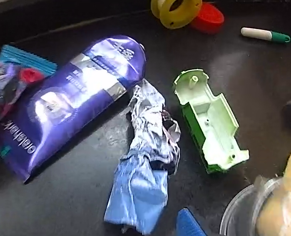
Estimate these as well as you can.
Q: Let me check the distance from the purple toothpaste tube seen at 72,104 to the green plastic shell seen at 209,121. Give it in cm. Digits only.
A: 10.5
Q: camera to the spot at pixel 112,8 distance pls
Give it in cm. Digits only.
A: 26.0
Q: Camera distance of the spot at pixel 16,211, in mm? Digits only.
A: 138
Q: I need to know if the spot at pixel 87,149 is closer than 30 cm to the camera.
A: yes
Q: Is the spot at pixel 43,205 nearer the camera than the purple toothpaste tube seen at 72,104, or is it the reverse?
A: spot at pixel 43,205
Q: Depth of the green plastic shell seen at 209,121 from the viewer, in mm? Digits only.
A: 198
